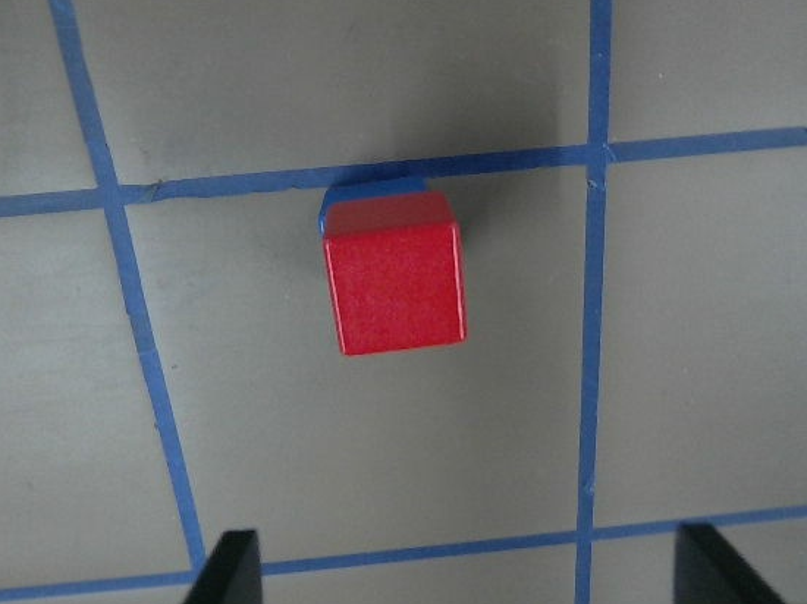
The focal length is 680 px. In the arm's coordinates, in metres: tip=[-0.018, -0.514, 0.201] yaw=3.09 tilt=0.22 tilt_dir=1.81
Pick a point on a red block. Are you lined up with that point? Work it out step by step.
Red block: pixel (395, 245)
Spot straight below the gripper: (411, 286)
Gap right in the picture ≈ -0.010 m
Gap up in the picture ≈ 0.048 m
Picture right, in the arm's axes = (cos(yaw), sin(yaw)) = (cos(3.09), sin(3.09)) = (-0.999, 0.052)
Picture up, in the arm's axes = (-sin(yaw), cos(yaw)) = (-0.052, -0.999)
Move = gap right * picture right + gap up * picture up = -0.010 * (-0.999, 0.052) + 0.048 * (-0.052, -0.999) = (0.007, -0.048) m
New position = tip + move = (-0.018, -0.514) + (0.007, -0.048) = (-0.011, -0.562) m
Length of the move = sqrt(0.007^2 + (-0.048)^2) = 0.049 m
Lined up (within 0.02 m)? 0.049 >= 0.02, so no
